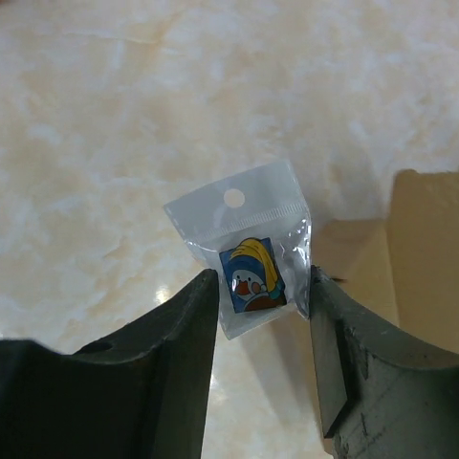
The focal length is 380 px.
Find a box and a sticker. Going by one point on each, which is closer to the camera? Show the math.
Box: at (428, 267), depth ≈ 28.4 cm
Sticker: at (253, 279), depth ≈ 15.0 cm
Depths: 15.0 < 28.4
Closer to the camera: sticker
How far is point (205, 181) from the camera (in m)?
0.335
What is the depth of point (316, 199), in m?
0.369
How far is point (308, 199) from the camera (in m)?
0.366
